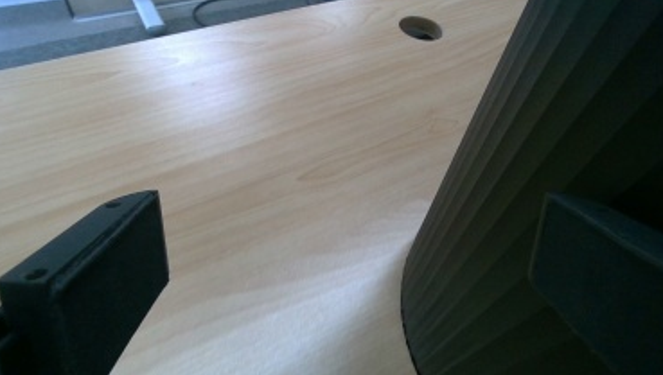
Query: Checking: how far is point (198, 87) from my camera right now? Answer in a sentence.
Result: The depth is 32.6 centimetres.
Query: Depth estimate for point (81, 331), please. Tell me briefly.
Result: Close to 5.9 centimetres.
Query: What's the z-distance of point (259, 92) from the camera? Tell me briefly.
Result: Looks like 33.2 centimetres.
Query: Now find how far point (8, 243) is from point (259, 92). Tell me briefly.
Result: About 20.6 centimetres apart.
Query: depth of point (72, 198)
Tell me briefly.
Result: Close to 24.5 centimetres.
